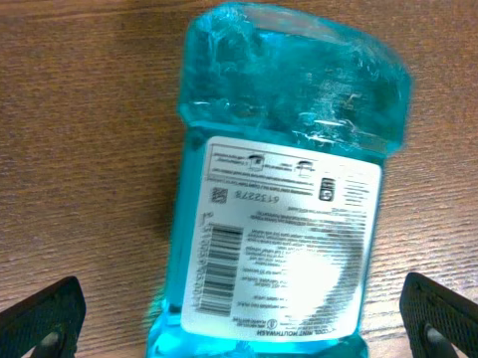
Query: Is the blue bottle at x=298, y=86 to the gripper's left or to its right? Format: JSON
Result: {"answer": "right"}
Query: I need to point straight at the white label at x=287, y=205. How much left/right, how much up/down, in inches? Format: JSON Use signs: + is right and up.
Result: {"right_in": 1, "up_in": 1}
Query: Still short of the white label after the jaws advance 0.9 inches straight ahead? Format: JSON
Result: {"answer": false}
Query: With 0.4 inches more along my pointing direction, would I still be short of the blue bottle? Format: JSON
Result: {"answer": true}
